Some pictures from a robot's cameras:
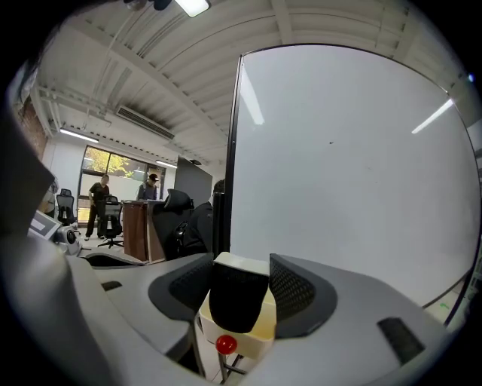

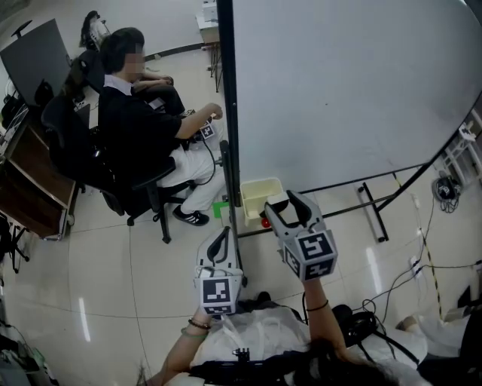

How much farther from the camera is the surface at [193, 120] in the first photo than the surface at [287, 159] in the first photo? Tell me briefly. Something like 107.4 inches.
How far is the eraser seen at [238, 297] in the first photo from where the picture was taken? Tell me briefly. Estimated at 3.3 inches.
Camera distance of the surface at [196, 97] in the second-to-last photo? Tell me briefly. The depth is 86.9 inches.
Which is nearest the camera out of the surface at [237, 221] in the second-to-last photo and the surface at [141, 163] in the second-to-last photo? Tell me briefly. The surface at [237, 221] in the second-to-last photo, it seems.
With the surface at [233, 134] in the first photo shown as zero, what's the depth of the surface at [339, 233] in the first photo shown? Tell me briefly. Close to -4.2 inches.
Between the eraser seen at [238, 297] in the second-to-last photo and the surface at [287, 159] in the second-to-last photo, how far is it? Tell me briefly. Best guess: 8.6 inches.
